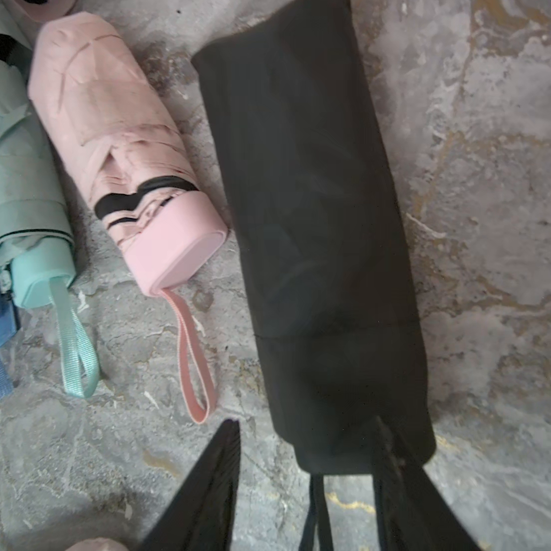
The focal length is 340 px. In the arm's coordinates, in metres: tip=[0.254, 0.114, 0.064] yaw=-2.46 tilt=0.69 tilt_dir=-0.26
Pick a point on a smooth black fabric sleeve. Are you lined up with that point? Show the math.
Smooth black fabric sleeve: pixel (302, 158)
Where the gripper would land, going straight down: (348, 402)
Error right in the image ≈ -0.015 m
Error up in the image ≈ 0.085 m
Image right, in the arm's axes = (cos(yaw), sin(yaw)) = (cos(-2.46), sin(-2.46)) = (-0.777, -0.630)
Image up, in the arm's axes = (-sin(yaw), cos(yaw)) = (0.630, -0.777)
Move = error right * image right + error up * image up = -0.015 * (-0.777, -0.630) + 0.085 * (0.630, -0.777) = (0.065, -0.057) m
New position = tip + move = (0.254, 0.114) + (0.065, -0.057) = (0.319, 0.057) m
Distance to move = sqrt(0.065^2 + (-0.057)^2) = 0.086 m
Lined up (within 0.02 m)? 0.086 >= 0.02, so no
